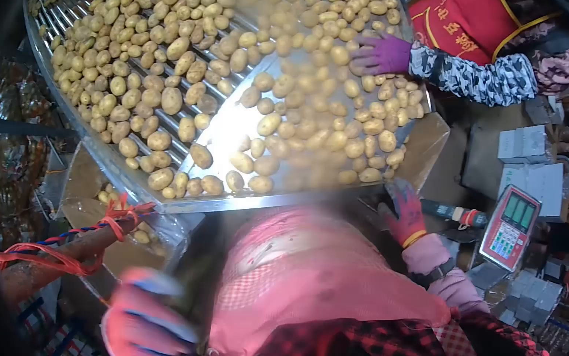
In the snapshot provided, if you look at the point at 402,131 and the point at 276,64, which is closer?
the point at 276,64

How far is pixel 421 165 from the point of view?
0.753 meters

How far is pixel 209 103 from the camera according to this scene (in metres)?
0.451

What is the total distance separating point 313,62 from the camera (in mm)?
480

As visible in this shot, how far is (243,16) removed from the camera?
1.513 feet

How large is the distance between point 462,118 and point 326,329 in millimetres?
1884

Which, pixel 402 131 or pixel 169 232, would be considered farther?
pixel 402 131

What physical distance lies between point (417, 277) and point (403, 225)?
11.3 cm

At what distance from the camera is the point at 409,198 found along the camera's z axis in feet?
1.471

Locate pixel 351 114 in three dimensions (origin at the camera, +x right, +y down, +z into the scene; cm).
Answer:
(16.5, -15.8, 53.3)

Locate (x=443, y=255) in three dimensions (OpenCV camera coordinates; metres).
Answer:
(0.298, 0.157, 0.341)

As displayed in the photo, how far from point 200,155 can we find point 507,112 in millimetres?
2447

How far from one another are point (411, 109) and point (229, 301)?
24.11 inches

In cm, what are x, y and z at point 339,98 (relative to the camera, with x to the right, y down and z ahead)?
(12.6, -18.9, 50.6)

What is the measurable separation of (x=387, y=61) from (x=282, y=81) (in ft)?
0.865

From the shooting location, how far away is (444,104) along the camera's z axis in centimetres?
132.1

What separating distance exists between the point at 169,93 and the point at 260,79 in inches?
8.26

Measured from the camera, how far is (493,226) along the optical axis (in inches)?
17.30

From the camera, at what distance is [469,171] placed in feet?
3.973

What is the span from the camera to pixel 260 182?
1.599ft

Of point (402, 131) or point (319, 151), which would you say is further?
point (402, 131)
